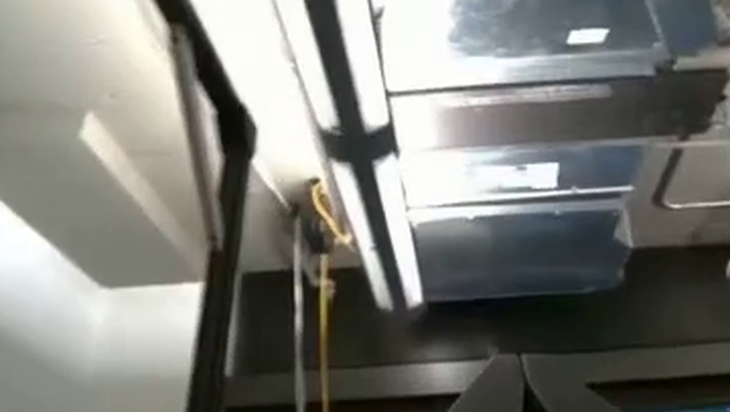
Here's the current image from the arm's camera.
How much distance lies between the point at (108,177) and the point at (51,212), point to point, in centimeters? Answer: Close to 46.5 centimeters.
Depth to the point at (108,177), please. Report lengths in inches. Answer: It's 133.7 inches away.
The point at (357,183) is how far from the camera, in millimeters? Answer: Roughly 2134 millimeters.
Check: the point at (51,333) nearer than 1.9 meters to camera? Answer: no
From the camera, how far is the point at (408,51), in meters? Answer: Looks like 2.148 meters.
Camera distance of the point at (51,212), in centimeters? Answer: It's 363.1 centimeters away.
